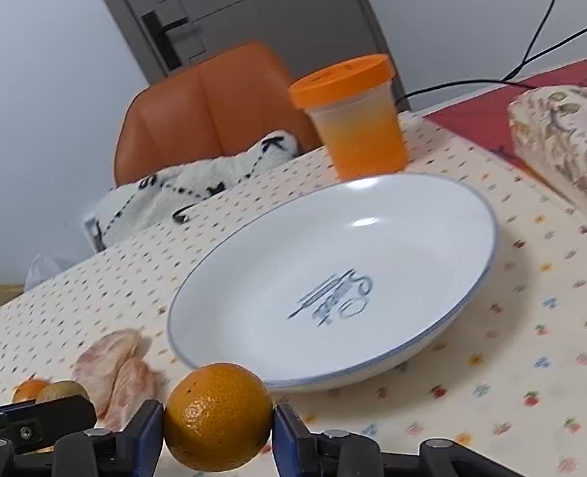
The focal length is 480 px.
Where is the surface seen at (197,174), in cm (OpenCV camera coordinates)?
(-19.3, -13.3, 95.7)

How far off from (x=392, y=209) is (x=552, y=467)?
219mm

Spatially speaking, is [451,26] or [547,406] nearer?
[547,406]

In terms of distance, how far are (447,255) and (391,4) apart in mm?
1543

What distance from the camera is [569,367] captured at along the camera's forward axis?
193mm

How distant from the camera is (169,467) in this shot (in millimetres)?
229

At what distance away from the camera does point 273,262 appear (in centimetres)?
35.9

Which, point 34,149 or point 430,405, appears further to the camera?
point 34,149

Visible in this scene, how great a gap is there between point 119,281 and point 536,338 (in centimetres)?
41.8

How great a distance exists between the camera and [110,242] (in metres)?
0.973

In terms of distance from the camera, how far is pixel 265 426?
125 millimetres

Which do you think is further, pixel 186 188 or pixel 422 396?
pixel 186 188

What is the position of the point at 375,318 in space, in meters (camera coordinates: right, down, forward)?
(0.048, 0.045, 0.274)

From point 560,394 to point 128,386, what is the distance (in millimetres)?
242

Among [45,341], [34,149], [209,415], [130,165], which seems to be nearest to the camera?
[209,415]

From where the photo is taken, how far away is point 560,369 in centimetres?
19.4

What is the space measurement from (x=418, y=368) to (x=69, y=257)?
187.6 cm

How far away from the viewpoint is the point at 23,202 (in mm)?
1719

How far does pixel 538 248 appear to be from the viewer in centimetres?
27.2

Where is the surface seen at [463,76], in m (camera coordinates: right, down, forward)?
(0.533, -0.503, 1.349)

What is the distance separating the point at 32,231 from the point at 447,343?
1.918 metres

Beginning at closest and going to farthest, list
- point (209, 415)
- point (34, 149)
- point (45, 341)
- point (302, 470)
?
point (302, 470) < point (209, 415) < point (45, 341) < point (34, 149)

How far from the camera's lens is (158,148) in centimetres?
105.1
